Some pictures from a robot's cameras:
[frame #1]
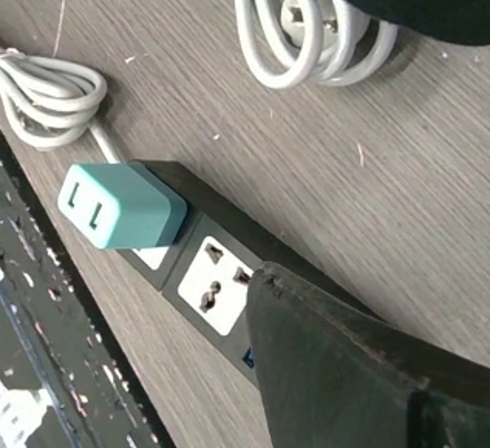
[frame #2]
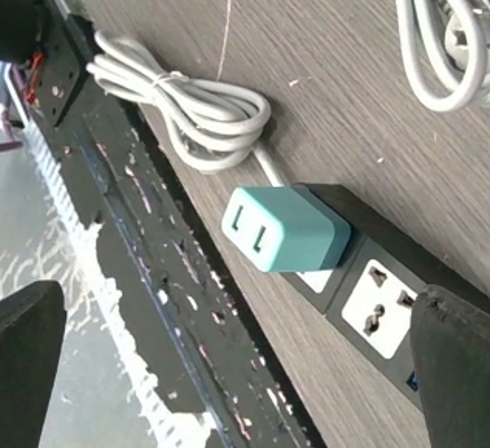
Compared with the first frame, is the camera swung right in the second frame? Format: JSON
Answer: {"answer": "no"}
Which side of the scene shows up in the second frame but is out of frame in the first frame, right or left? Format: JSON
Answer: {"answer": "left"}
